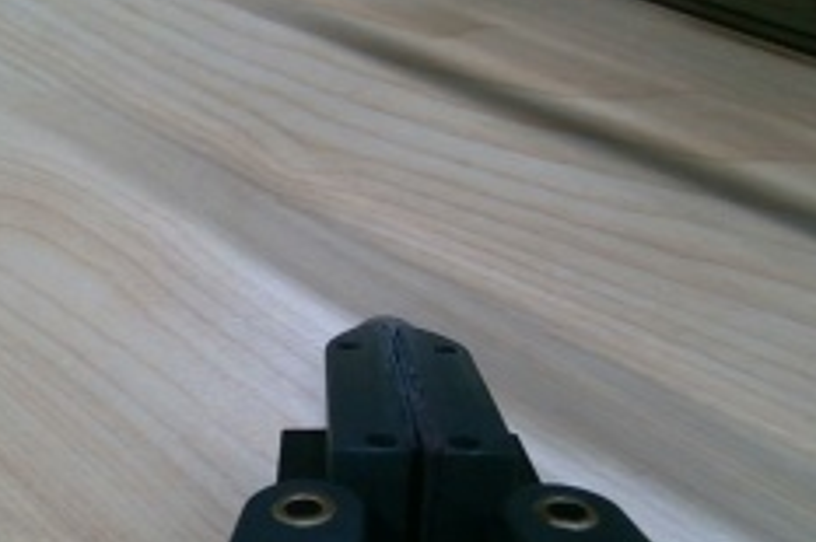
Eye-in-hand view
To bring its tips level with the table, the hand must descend 2.1 centimetres.
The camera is 11.7 centimetres above the table.
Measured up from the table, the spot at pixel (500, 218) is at 0.0 centimetres.
